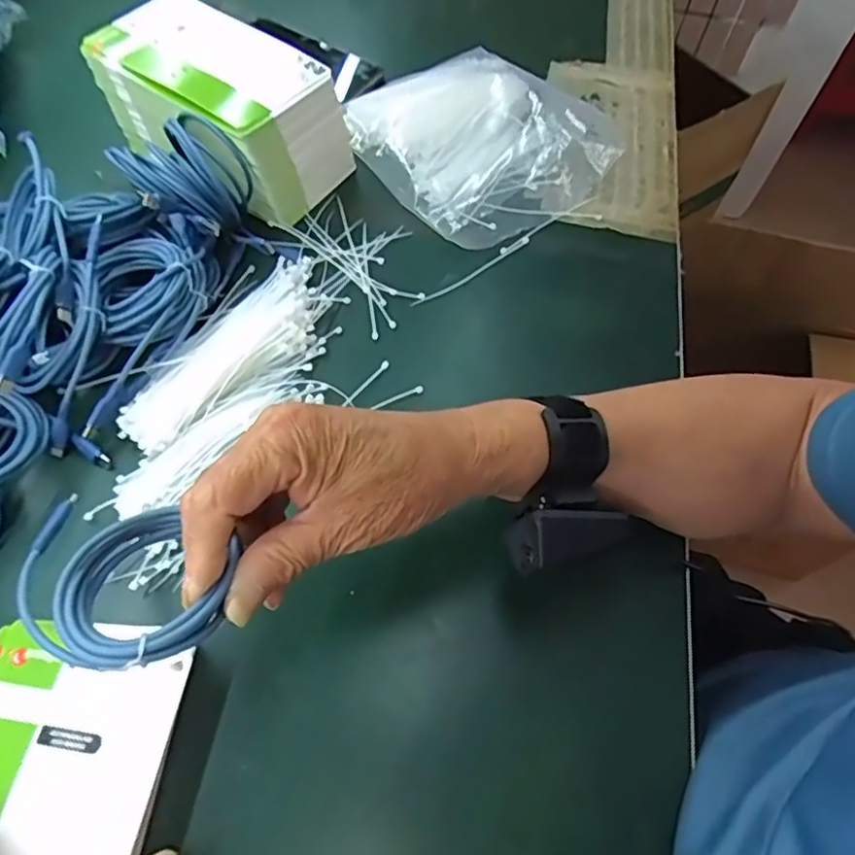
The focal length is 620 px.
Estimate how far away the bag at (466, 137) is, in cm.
54.3
